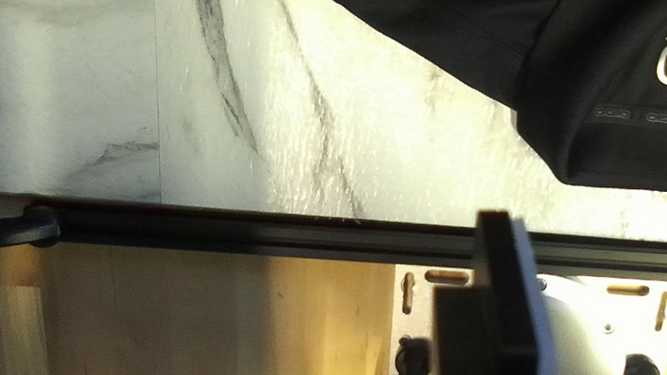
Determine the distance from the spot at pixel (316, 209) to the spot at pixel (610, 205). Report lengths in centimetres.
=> The straight-line distance between the spot at pixel (316, 209) and the spot at pixel (610, 205) is 18.5 centimetres.
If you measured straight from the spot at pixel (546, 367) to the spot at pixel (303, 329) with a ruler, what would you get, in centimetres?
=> Measured point to point, the spot at pixel (546, 367) and the spot at pixel (303, 329) are 49.0 centimetres apart.
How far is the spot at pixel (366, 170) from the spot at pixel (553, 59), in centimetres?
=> The 3D distance between the spot at pixel (366, 170) and the spot at pixel (553, 59) comes to 13.1 centimetres.
